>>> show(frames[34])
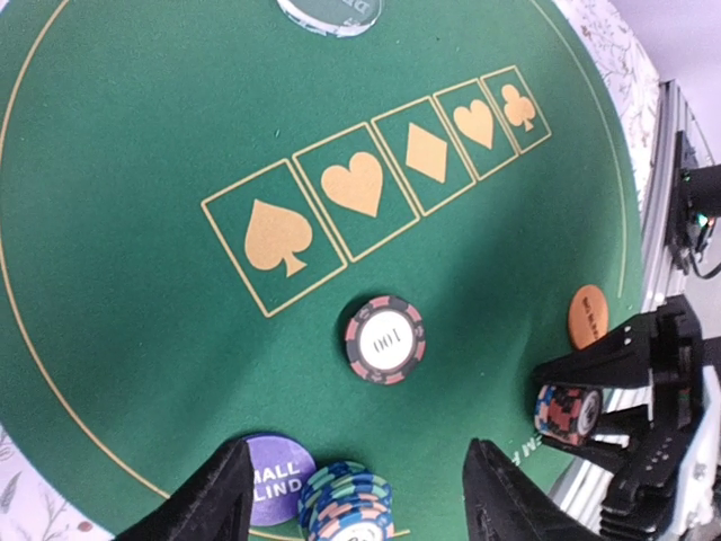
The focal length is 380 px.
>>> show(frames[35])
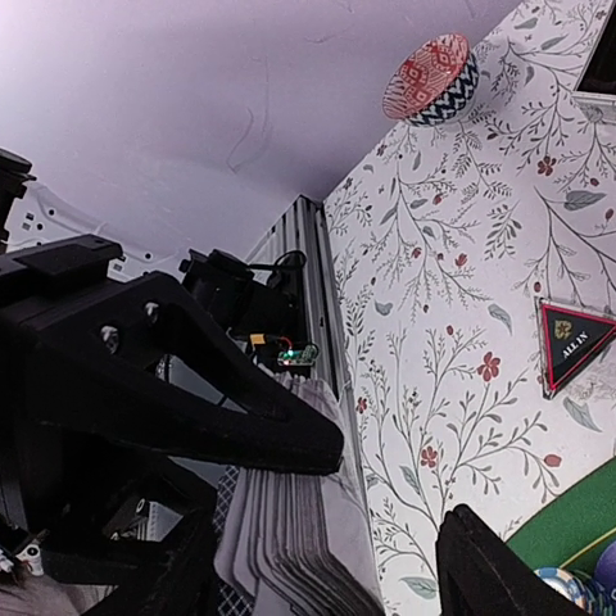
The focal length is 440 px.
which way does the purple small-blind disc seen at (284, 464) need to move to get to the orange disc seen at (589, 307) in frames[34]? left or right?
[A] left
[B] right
B
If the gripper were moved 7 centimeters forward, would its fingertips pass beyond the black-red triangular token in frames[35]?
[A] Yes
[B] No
B
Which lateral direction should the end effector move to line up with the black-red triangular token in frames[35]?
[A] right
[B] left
A
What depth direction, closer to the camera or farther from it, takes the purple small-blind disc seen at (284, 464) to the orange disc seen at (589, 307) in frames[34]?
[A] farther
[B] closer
A
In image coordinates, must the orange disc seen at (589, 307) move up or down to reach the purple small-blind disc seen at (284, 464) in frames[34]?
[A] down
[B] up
A
